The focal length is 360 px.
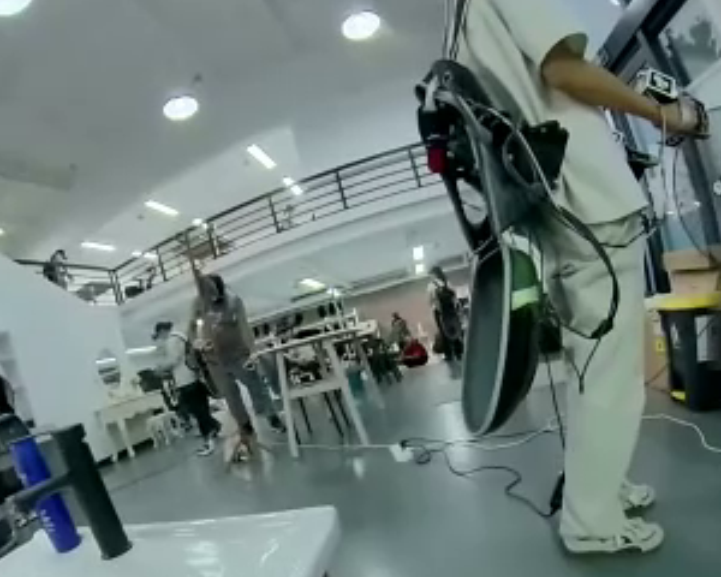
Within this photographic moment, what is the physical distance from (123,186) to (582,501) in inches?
301.17

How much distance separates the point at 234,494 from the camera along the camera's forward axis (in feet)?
5.661

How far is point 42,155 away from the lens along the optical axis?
5121mm

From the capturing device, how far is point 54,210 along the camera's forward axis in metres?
5.806

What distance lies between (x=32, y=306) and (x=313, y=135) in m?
4.969

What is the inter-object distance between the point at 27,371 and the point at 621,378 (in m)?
4.890

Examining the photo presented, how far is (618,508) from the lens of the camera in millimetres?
658

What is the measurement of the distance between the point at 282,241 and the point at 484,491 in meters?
5.535

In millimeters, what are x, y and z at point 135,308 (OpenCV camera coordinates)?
(-3830, 140, 5744)

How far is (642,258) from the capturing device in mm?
689

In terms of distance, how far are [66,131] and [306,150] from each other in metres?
3.941

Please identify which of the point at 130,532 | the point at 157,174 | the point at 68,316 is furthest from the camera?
the point at 157,174

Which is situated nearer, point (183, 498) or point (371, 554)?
point (371, 554)

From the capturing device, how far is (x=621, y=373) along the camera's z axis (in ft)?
2.191

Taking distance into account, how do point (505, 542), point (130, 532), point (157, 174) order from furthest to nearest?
point (157, 174)
point (505, 542)
point (130, 532)

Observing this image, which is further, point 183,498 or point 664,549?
point 183,498

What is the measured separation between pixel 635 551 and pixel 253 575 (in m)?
0.963

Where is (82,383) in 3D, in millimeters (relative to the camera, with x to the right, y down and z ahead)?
(-3570, 966, 3860)

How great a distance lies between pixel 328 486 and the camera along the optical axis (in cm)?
155.8

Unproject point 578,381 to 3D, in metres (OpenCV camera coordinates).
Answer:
(0.476, 0.172, 0.717)

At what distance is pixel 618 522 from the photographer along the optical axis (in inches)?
25.53

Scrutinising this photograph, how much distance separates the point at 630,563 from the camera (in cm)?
59.1
